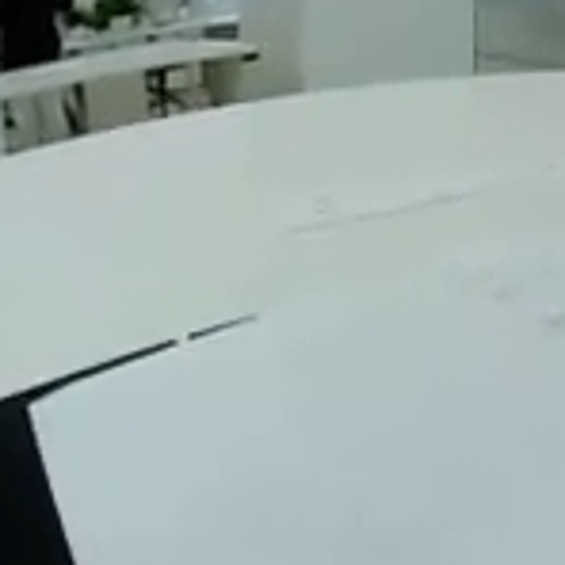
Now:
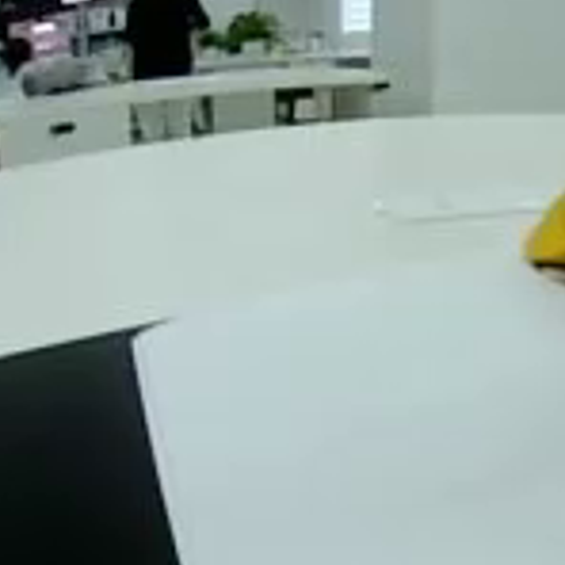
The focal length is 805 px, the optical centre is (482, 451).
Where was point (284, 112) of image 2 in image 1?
[156, 91]
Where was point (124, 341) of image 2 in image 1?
[22, 408]
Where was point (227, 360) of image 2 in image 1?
[127, 420]
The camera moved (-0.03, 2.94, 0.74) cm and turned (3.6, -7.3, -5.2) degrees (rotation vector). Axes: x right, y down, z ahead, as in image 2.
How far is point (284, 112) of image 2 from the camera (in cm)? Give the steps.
Match in image 1: (156, 91)
Lens distortion: too large to triangulate
Depth by eye ≈ 454.2 cm
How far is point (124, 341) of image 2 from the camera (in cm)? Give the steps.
Match in image 1: (22, 408)
Lens distortion: too large to triangulate
Depth by eye ≈ 30.9 cm
